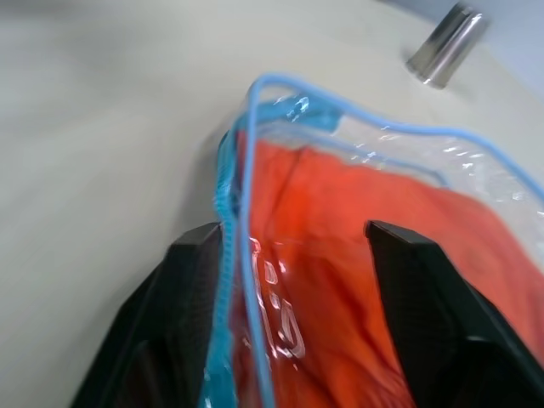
Camera distance of pixel [382, 263]? [centimetres]

approx. 9.3 centimetres

For this image, determine the depth of pixel [427, 251]. [centimetres]

approx. 7.4 centimetres

depth of pixel [189, 243]
[centimetres]

approx. 7.6 centimetres

